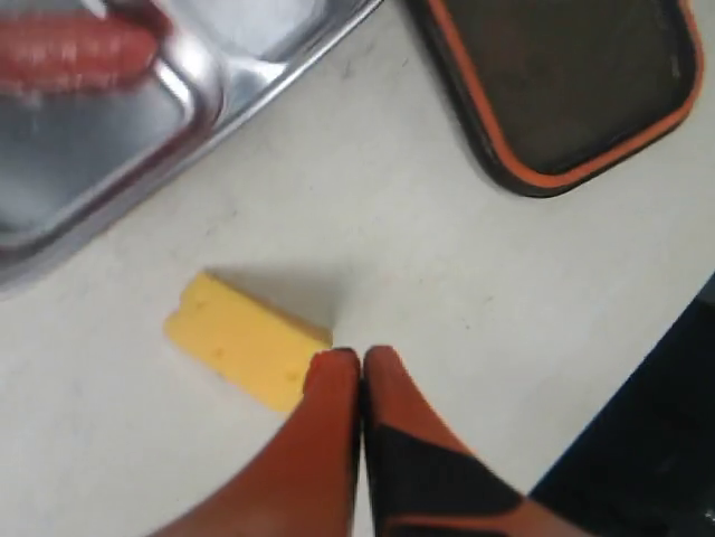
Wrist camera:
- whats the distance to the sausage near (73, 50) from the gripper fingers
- 0.168 m
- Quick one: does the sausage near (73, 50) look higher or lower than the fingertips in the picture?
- Higher
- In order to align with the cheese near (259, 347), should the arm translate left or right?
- Left
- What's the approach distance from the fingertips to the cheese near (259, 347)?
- 0.089 m
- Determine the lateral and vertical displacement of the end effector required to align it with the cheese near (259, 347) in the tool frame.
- 0.040 m left, 0.043 m down
